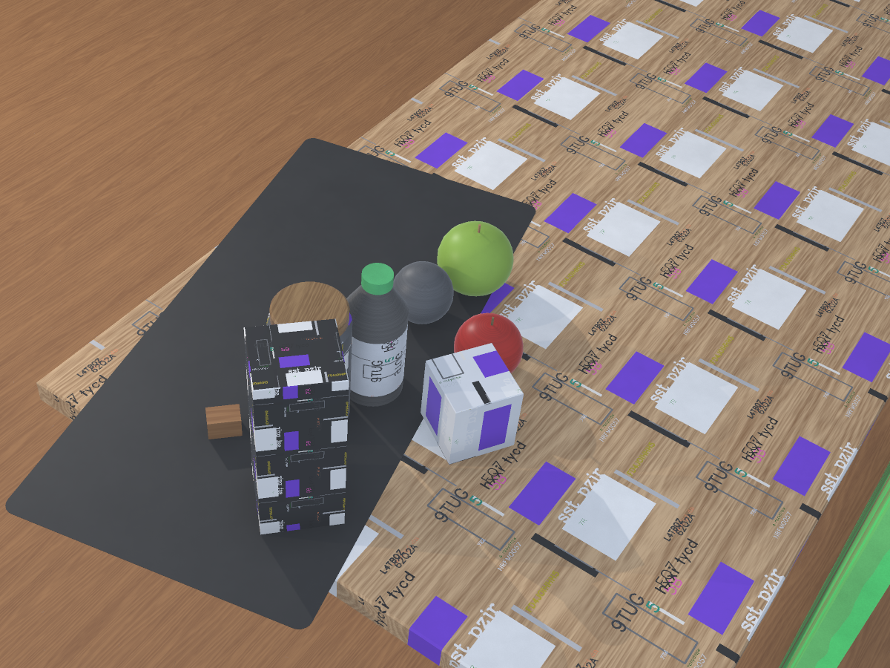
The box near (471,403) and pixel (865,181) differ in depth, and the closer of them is the box near (471,403).
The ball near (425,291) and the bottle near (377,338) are 12.7 cm apart.
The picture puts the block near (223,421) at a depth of 113.7 cm.
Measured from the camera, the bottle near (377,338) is 112.4 cm away.
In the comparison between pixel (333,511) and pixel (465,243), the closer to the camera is pixel (333,511).
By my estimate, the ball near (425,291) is 123.3 cm from the camera.
